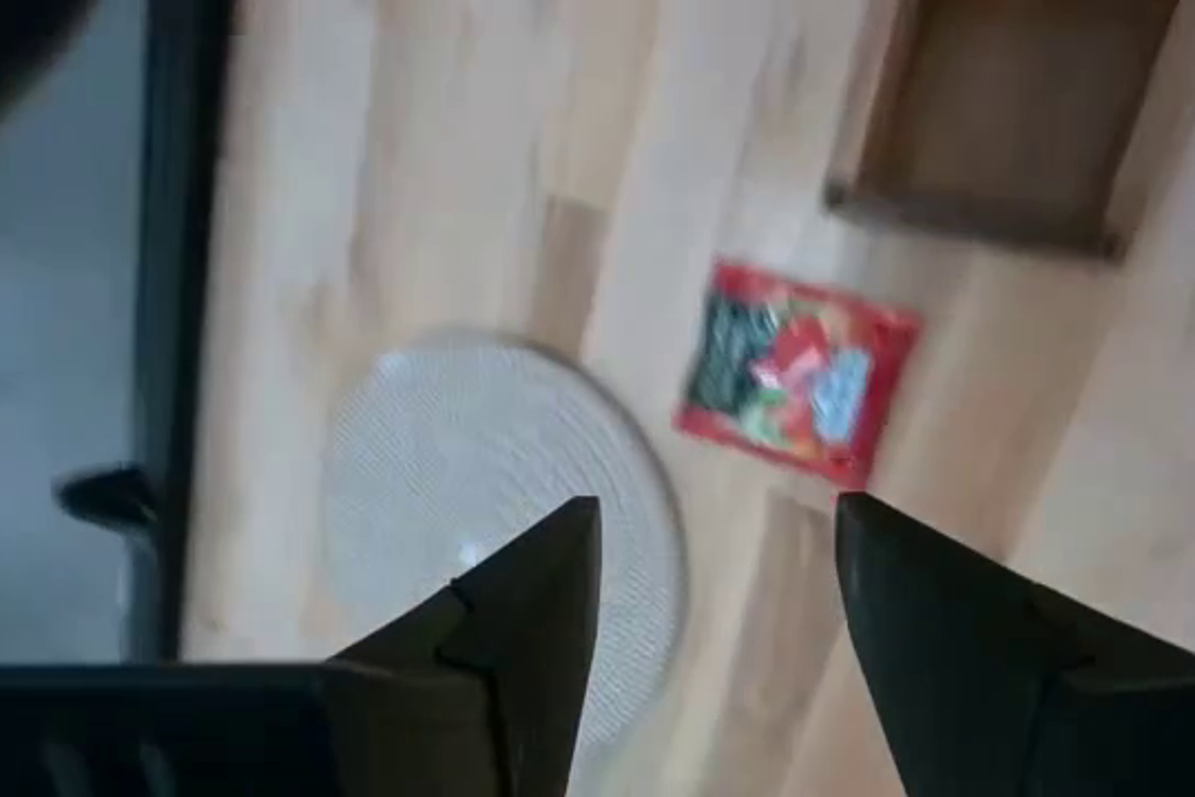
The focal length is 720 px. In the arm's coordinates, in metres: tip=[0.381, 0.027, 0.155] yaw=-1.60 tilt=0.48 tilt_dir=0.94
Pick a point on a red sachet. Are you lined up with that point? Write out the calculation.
Red sachet: pixel (802, 399)
Spot straight below the gripper: (862, 427)
Offset right in the picture ~ -0.021 m
Offset up in the picture ~ 0.009 m
Picture right, in the arm's axes = (cos(yaw), sin(yaw)) = (cos(-1.60), sin(-1.60)) = (-0.029, -1.000)
Picture up, in the arm's axes = (-sin(yaw), cos(yaw)) = (1.000, -0.029)
Move = offset right * picture right + offset up * picture up = -0.021 * (-0.029, -1.000) + 0.009 * (1.000, -0.029) = (0.010, 0.021) m
Target = tip + move = (0.381, 0.027) + (0.010, 0.021) = (0.391, 0.048) m
Length of the move = sqrt(0.010**2 + 0.021**2) = 0.023 m
Lined up (within 0.02 m)? 0.023 >= 0.02, so no
